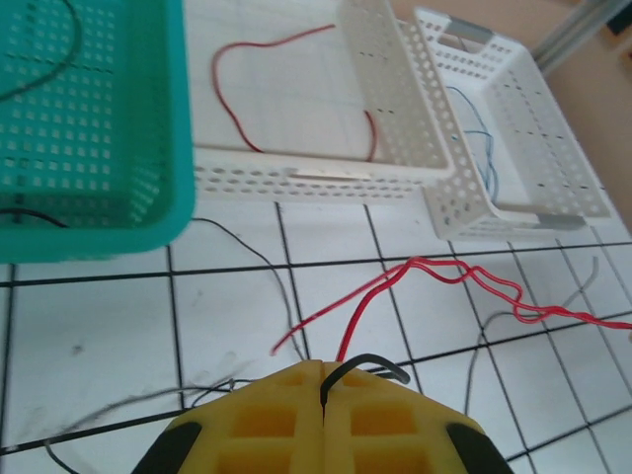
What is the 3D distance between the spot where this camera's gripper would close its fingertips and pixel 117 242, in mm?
142

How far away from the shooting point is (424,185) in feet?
1.26

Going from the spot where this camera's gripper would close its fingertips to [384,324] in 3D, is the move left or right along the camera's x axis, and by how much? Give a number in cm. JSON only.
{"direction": "right", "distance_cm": 6.3}

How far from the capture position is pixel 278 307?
32.4 centimetres

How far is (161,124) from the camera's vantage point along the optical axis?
0.25 metres

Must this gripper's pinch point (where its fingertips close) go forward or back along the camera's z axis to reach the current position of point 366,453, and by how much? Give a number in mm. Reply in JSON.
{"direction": "back", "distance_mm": 35}

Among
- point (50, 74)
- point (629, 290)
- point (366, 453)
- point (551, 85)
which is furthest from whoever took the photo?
point (551, 85)

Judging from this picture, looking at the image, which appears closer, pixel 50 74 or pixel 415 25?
pixel 50 74

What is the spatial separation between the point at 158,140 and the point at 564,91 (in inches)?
31.79

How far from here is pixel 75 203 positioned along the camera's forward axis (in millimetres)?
290

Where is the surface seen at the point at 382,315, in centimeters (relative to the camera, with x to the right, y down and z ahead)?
(6.3, 7.1, 36.2)

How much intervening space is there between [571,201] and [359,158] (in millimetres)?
284

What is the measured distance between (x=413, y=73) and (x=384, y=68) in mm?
55

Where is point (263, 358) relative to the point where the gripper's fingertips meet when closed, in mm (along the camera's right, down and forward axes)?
(-41, 58, 207)

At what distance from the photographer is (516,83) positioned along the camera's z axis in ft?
1.85

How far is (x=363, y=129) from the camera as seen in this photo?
45.8cm

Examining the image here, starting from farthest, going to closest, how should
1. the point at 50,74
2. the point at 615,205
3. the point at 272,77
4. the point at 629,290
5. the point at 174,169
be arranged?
1. the point at 615,205
2. the point at 629,290
3. the point at 272,77
4. the point at 50,74
5. the point at 174,169

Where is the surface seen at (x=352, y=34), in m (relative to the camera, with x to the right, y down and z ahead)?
(0.049, -0.267, 0.506)

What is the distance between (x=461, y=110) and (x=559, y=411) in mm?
402

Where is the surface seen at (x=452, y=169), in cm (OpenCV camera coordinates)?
(12.9, -6.5, 36.2)

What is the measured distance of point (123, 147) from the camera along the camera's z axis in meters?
0.32

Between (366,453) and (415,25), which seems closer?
(366,453)

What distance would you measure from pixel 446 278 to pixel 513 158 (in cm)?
26.4

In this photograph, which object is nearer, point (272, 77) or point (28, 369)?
point (28, 369)

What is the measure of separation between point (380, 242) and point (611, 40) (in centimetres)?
64.3

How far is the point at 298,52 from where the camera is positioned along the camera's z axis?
0.47 m

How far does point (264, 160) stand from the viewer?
0.926 ft
